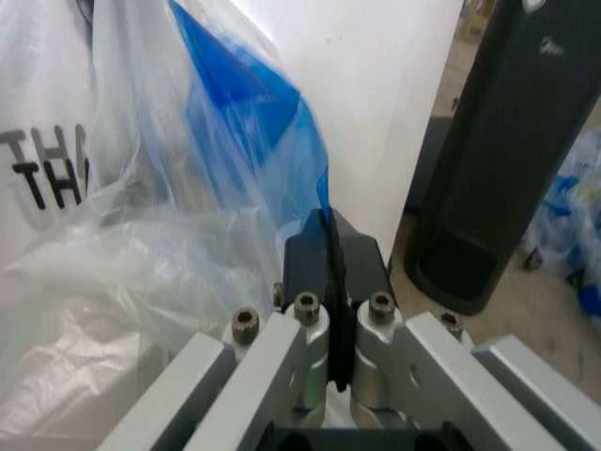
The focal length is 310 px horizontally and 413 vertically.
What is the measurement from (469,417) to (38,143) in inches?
11.48

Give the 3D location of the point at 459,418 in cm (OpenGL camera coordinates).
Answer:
(3.4, -3.0, -6.4)

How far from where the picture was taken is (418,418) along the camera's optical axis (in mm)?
77

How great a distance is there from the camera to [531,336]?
2.476ft

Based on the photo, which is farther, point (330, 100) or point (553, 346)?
point (553, 346)

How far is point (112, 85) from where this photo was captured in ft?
0.75

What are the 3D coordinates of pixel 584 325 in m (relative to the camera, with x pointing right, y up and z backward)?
(0.742, -0.191, -0.789)

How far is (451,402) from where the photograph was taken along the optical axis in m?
0.07

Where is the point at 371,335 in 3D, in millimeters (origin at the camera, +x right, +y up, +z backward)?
(21, -23, -86)

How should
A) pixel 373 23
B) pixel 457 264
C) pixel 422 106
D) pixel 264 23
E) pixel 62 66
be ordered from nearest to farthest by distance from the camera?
pixel 62 66 < pixel 264 23 < pixel 373 23 < pixel 422 106 < pixel 457 264

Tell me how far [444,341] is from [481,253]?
0.75 meters

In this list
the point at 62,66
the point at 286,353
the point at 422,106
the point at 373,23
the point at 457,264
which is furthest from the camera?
the point at 457,264

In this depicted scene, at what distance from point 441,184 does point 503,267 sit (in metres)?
0.22

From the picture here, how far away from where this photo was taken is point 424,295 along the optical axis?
2.660ft

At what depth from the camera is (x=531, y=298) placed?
2.733 ft

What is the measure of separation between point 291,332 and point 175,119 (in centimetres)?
22.7

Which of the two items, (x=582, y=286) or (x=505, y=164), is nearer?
(x=505, y=164)

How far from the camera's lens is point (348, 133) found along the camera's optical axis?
0.47 metres

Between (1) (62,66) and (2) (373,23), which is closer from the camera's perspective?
(1) (62,66)

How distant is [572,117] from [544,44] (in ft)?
0.38

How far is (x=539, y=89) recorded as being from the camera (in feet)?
1.79

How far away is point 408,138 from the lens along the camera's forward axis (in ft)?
1.92

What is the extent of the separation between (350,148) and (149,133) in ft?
1.03
